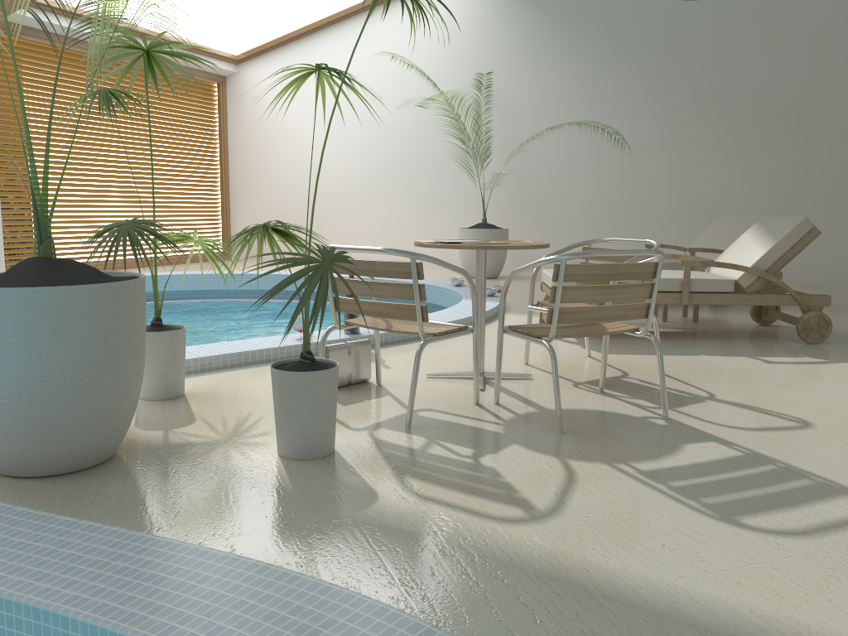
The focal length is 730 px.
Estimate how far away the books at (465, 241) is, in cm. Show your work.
Edge pixels: (434, 241), (489, 241)
Real size: about 27.9 cm
Apparent size = 489 - 434 = 55 px
Depth = focal length * real size / apparent size = 730 * 27.9 / 55 = 370.3 cm
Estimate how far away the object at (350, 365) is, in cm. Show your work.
Edge pixels: (346, 341), (346, 385)
Real size: about 22.3 cm
Apparent size = 385 - 341 = 44 px
Depth = focal length * real size / apparent size = 730 * 22.3 / 44 = 370.0 cm
